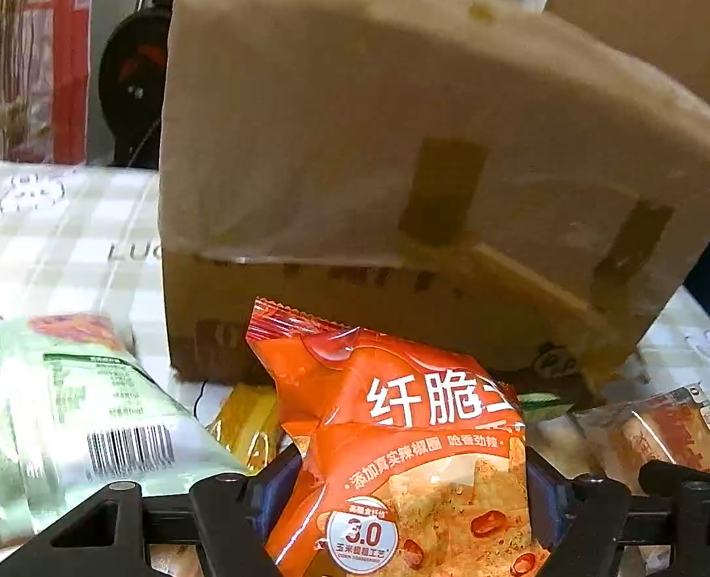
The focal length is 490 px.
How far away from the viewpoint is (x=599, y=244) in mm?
202

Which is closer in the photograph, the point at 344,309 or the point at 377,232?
the point at 377,232

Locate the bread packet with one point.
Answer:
(662, 440)

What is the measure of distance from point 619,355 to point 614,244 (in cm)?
8.4

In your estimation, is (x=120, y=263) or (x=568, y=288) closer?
(x=568, y=288)

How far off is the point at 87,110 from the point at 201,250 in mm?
1022

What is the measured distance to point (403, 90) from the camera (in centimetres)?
16.0

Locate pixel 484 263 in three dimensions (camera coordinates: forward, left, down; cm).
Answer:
(20.7, -5.6, -1.2)

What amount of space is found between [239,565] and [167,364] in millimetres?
210

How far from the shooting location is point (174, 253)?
0.653 ft

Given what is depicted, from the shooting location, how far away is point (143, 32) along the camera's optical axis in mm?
1076

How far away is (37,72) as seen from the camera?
2.530ft

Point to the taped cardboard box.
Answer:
(419,171)

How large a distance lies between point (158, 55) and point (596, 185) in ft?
4.043

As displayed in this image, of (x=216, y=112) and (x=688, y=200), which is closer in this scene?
(x=216, y=112)

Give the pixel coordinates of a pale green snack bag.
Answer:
(39, 433)

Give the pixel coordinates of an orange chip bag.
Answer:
[413,453]

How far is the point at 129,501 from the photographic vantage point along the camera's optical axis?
84 millimetres

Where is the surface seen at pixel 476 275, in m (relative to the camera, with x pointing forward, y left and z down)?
(0.212, -0.053, -0.006)

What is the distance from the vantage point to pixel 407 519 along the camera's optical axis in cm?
11.0

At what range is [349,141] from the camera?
0.563ft

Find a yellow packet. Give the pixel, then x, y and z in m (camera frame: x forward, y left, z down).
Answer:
[246,427], at (0.227, 0.054, 0.066)
